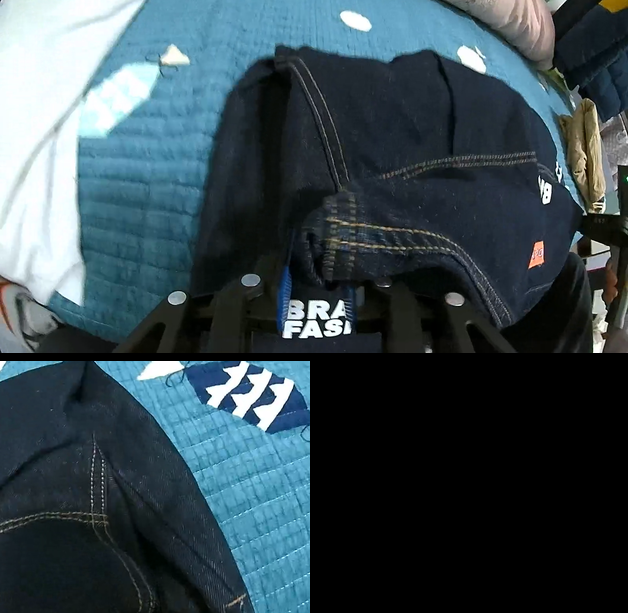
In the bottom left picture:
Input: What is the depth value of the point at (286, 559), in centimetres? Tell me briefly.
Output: Looking through the camera, the point at (286, 559) is about 14.3 cm away.
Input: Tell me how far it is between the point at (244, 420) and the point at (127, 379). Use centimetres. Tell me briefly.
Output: The real-world distance between the point at (244, 420) and the point at (127, 379) is approximately 10.0 cm.
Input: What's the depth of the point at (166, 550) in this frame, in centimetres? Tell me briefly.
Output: Looking through the camera, the point at (166, 550) is about 12.4 cm away.
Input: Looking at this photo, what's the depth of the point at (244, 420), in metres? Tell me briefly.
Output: The camera is separated from the point at (244, 420) by 0.174 m.
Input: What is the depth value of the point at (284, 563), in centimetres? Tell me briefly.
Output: The z-distance from the camera to the point at (284, 563) is 14.2 cm.
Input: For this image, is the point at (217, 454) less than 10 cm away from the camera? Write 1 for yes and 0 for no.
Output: 0
